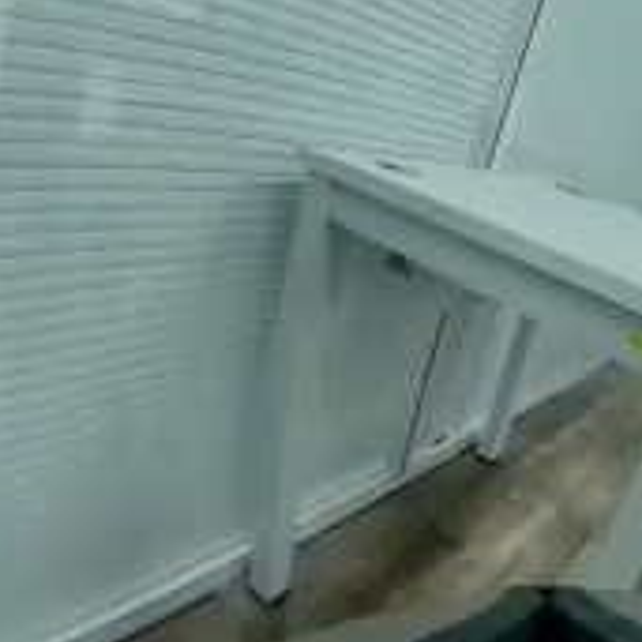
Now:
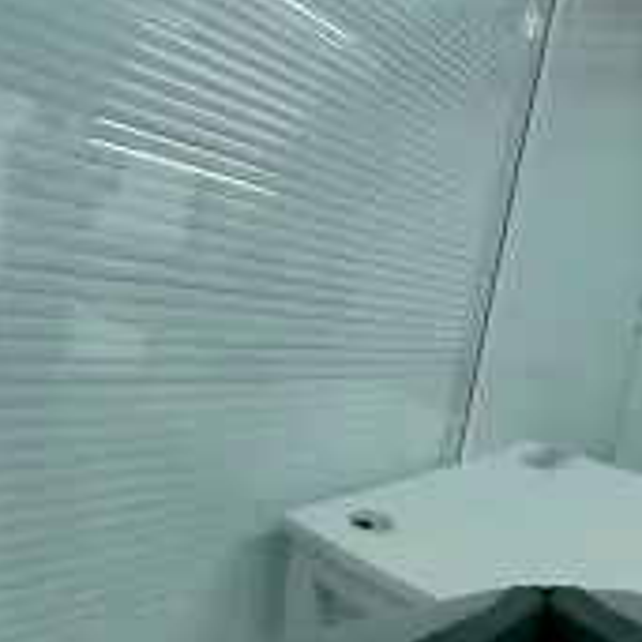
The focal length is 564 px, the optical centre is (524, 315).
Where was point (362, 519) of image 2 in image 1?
[386, 164]
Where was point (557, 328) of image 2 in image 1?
[604, 66]
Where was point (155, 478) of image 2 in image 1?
[163, 71]
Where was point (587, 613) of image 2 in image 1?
on the gripper
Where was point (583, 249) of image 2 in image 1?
out of view
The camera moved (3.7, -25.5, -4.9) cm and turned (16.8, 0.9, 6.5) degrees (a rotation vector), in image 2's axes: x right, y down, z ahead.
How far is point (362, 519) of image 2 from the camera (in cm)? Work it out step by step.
Same point in image 1: (386, 164)
Lens distortion: too large to triangulate
Depth by eye ≈ 77.5 cm
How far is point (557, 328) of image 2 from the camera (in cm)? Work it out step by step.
Same point in image 1: (604, 66)
Lens distortion: too large to triangulate
Depth by eye ≈ 146.7 cm
